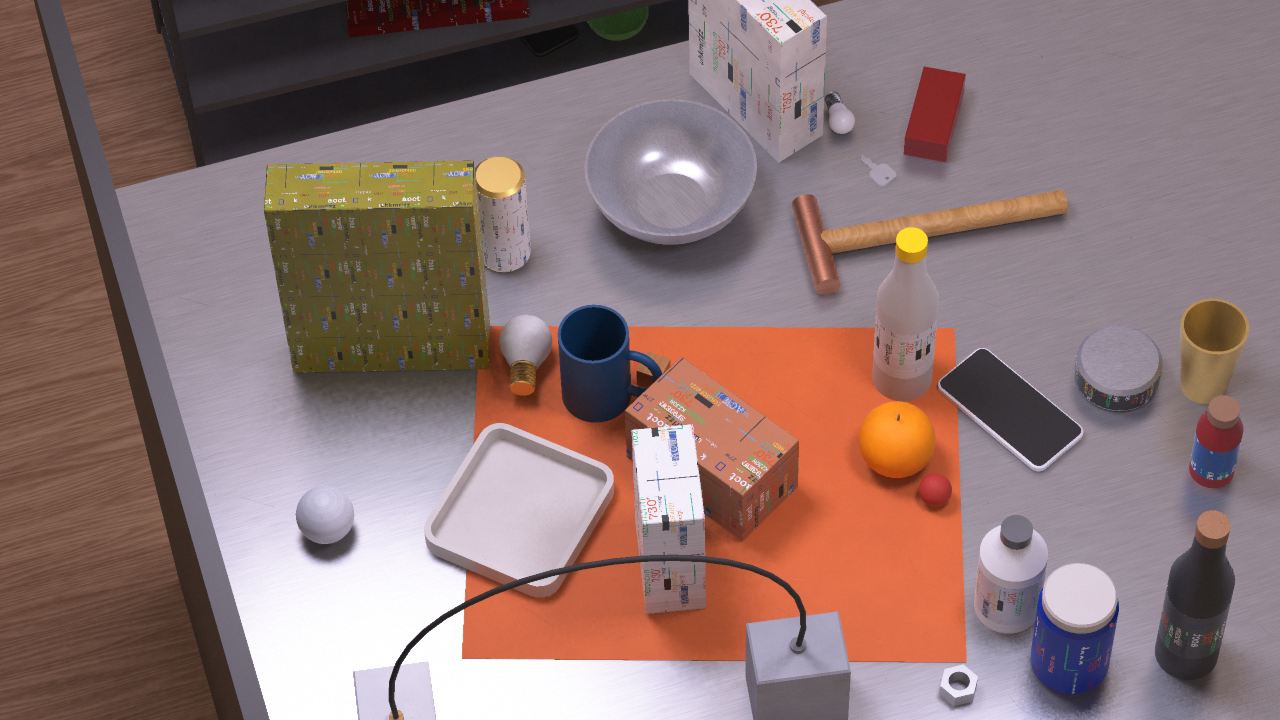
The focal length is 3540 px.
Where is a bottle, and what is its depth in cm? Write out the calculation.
Position in the image: (906, 322)
Edges: (876, 311), (936, 316)
Apparent span = sqrt((936 - 876)**2 + (316 - 311)**2) = 60 px
Physical span ~ 5.9 cm
Depth = focal length * physical span / apparent span = 3540 * 5.9 / 60 = 348.1 cm
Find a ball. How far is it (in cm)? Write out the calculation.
Position in the image: (324, 514)
Edges: (325, 485), (325, 543)
Apparent span = 543 - 485 = 58 px
Physical span ~ 5.6 cm
Depth = focal length * physical span / apparent span = 3540 * 5.6 / 58 = 341.8 cm
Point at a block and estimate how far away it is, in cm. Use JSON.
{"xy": [934, 114], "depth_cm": 369.7}
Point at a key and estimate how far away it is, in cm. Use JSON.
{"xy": [880, 172], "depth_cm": 369.1}
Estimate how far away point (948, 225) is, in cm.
362.9
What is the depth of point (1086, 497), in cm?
346.4
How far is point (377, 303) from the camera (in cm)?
346.7
